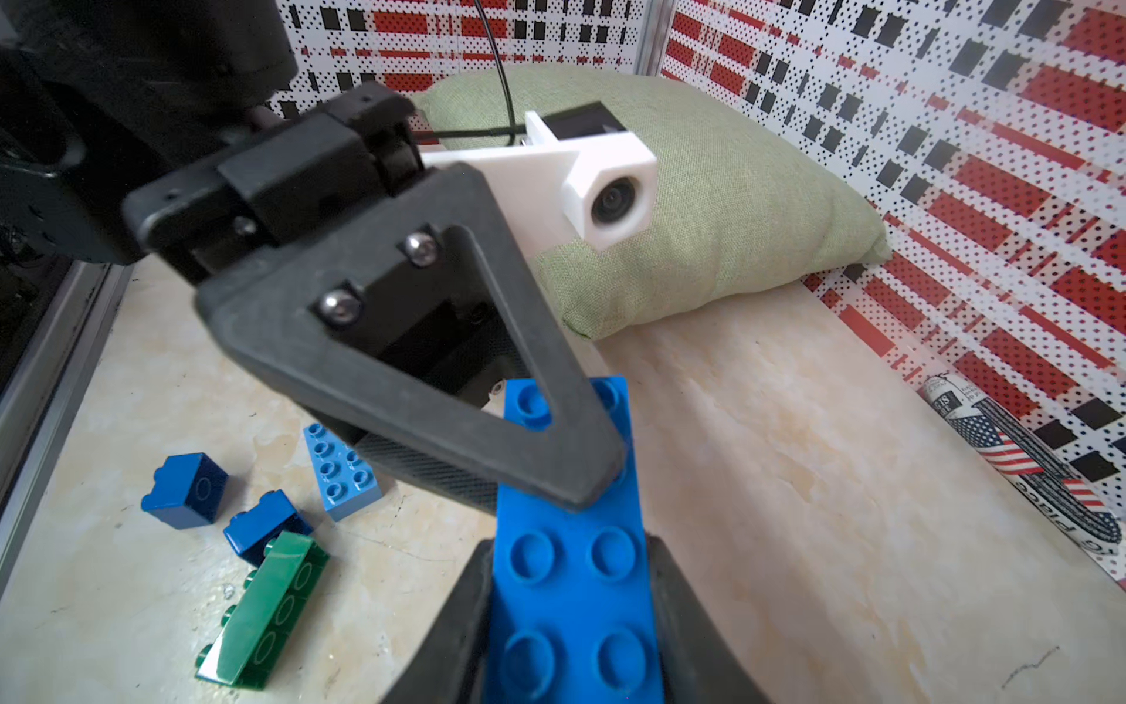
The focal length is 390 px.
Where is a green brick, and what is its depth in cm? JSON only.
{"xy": [236, 661], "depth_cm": 19.0}
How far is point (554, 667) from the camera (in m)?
0.071
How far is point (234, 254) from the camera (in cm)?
9.0
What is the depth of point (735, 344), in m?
0.424
